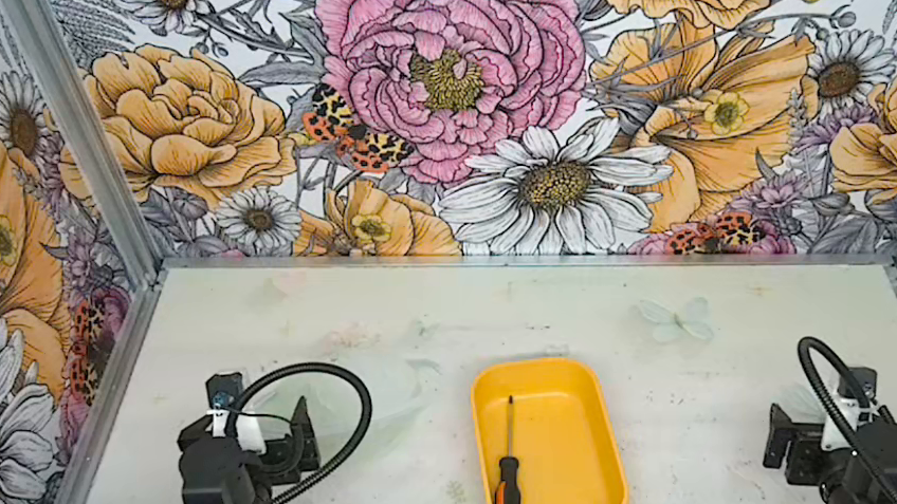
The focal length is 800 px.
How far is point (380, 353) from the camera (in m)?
1.134
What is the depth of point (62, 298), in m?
1.051
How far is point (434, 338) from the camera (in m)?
1.151
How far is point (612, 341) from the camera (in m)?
1.145
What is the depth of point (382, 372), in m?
1.102
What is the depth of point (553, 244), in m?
1.271
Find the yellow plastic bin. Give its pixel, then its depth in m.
(553, 416), 1.056 m
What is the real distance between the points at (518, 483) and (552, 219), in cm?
43.8
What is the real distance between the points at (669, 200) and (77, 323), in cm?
85.0
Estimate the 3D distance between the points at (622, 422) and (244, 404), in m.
0.490
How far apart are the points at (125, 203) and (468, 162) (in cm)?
49.9
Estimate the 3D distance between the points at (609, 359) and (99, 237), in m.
0.747
